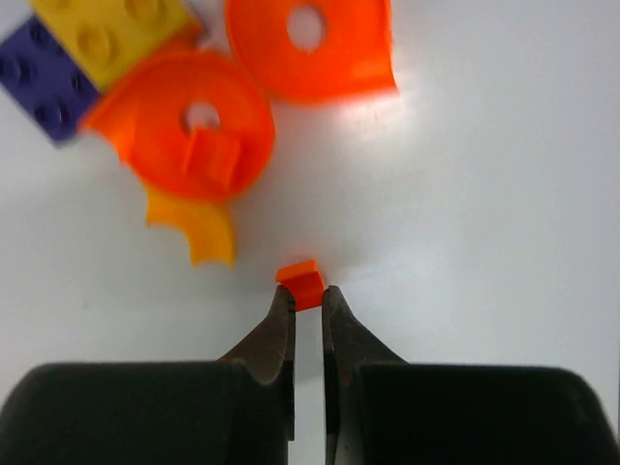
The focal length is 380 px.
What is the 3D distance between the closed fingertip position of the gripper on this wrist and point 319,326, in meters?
0.02

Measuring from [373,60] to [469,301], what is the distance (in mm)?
107

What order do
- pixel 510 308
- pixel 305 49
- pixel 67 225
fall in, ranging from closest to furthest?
pixel 305 49 → pixel 67 225 → pixel 510 308

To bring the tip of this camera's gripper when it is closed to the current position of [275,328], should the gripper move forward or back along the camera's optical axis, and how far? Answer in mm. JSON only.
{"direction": "back", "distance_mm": 50}

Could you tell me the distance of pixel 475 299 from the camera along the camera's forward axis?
0.16 meters

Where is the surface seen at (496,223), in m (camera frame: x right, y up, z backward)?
(0.073, 0.005, -0.151)

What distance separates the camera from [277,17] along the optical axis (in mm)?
113

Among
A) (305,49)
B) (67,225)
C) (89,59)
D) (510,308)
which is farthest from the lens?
(510,308)

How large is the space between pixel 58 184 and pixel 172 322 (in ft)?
0.22

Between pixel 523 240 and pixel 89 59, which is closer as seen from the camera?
pixel 89 59

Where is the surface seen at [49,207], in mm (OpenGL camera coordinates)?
(-98, 10, -139)

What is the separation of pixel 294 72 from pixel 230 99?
22 millimetres

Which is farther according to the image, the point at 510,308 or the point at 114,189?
the point at 510,308

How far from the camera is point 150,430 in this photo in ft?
0.10

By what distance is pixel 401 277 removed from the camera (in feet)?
0.52

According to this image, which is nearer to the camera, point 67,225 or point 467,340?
point 67,225

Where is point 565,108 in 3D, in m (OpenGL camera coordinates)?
(0.091, 0.046, -0.137)

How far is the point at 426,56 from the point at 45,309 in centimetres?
17.6

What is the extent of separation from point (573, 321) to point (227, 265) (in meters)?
0.16

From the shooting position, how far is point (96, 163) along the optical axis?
0.13 m

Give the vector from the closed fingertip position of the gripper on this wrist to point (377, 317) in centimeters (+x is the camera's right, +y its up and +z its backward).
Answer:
(2.9, -1.2, -1.5)

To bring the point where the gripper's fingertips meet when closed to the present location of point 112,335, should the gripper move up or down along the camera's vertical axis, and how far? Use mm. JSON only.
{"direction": "down", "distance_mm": 19}

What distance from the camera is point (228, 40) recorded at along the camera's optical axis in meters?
0.11

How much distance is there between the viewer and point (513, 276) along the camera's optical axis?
160mm

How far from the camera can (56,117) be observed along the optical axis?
0.395 feet

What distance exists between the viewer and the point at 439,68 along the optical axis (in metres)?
0.13
